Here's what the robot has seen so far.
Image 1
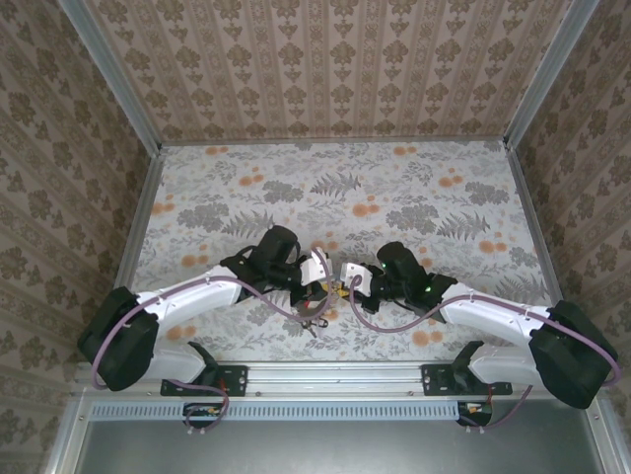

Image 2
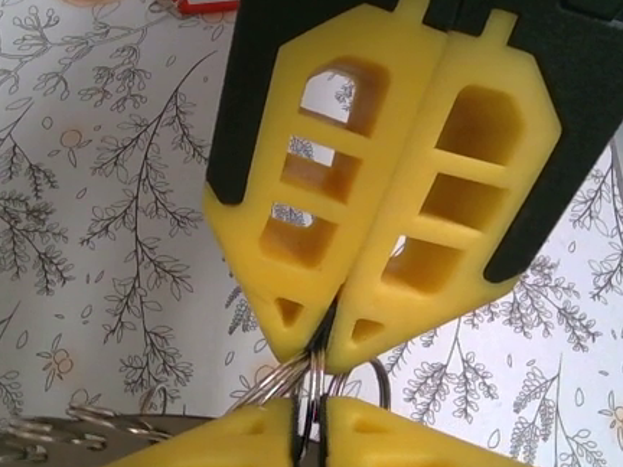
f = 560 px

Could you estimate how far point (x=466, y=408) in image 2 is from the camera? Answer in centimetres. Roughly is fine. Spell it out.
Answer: Twenty centimetres
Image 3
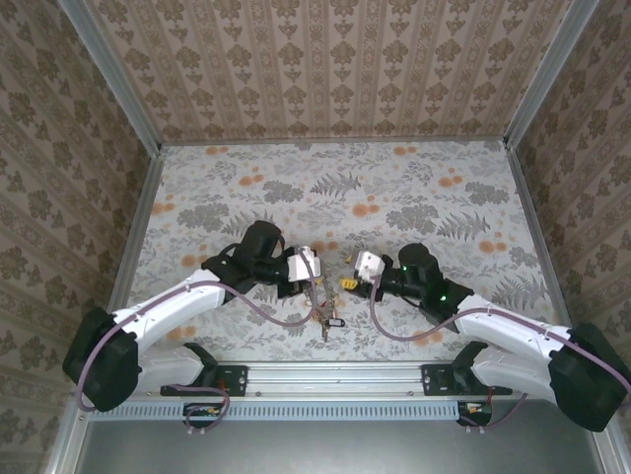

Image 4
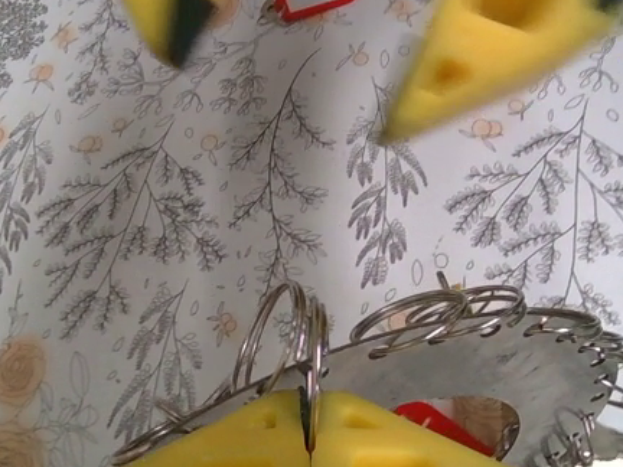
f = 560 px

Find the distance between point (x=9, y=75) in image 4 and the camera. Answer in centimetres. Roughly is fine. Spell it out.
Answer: Thirty-three centimetres
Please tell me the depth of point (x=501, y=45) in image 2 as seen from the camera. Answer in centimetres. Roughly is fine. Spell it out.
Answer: Seven centimetres
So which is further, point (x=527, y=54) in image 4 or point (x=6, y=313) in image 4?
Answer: Point (x=6, y=313) in image 4
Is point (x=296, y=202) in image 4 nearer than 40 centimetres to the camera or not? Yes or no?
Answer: Yes
